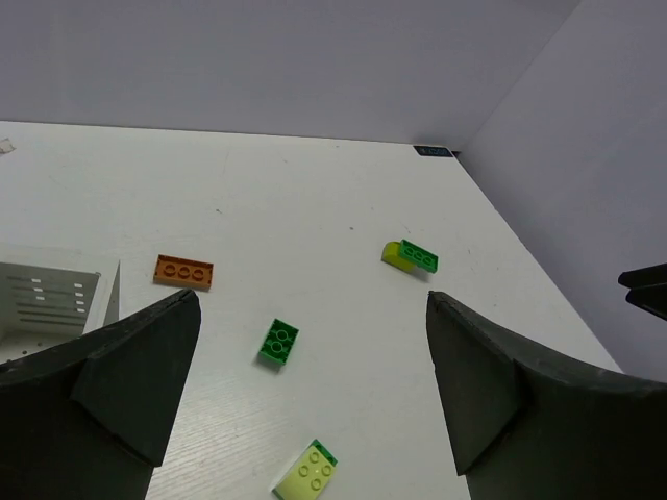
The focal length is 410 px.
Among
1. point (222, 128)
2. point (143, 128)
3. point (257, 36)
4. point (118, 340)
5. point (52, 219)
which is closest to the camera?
point (118, 340)

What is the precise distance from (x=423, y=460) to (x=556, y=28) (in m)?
0.81

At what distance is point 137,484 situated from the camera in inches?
4.06

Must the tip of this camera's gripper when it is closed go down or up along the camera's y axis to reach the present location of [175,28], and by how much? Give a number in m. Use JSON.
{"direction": "up", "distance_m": 0.301}

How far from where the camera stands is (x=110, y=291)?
30.5 cm

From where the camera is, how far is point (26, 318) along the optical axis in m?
0.35

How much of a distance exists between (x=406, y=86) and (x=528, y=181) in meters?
0.34

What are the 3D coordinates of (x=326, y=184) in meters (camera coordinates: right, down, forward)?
(0.002, -0.116, 0.690)

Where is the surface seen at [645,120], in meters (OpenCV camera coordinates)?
(0.541, -0.226, 0.683)

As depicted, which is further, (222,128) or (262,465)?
(222,128)

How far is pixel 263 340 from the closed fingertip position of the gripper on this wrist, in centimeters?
34.1

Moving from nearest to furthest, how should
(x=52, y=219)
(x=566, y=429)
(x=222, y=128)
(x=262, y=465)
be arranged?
(x=566, y=429), (x=262, y=465), (x=52, y=219), (x=222, y=128)

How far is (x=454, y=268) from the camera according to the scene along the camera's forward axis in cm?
69.0

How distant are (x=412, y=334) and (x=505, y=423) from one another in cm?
49.5

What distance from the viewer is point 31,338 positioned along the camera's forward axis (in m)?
0.37

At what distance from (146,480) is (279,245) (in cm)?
46.7

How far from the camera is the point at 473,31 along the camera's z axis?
70.7 centimetres

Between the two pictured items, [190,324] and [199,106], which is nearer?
[190,324]

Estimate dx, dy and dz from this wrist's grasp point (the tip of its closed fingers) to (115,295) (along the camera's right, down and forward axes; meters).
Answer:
(-0.169, 0.018, 0.188)

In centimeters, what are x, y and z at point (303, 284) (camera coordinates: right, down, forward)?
(-2.9, 4.1, 54.4)

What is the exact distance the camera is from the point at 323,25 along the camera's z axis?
588mm

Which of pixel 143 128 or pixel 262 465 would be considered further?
pixel 143 128

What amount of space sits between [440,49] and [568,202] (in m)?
0.39

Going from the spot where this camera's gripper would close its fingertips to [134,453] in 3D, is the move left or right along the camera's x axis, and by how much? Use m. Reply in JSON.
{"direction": "left", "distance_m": 0.042}

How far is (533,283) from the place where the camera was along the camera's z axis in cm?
75.0

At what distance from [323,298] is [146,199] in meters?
0.27

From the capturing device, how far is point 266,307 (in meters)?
0.50
